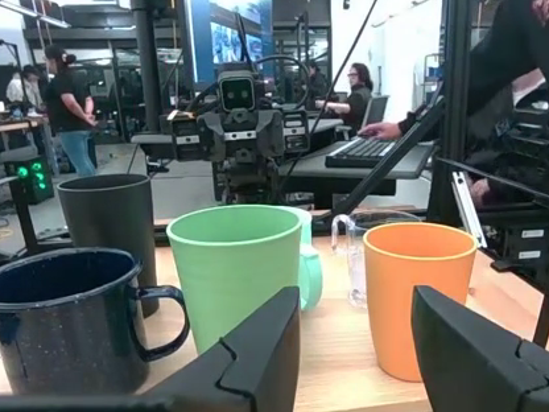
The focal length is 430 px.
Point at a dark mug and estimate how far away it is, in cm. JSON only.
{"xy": [91, 303], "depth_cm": 25.7}
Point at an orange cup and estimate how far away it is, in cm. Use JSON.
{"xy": [411, 263], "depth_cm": 26.6}
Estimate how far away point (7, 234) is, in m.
3.355
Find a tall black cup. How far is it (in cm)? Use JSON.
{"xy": [106, 201], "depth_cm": 34.8}
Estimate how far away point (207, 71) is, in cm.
116.2
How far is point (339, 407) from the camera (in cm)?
28.4
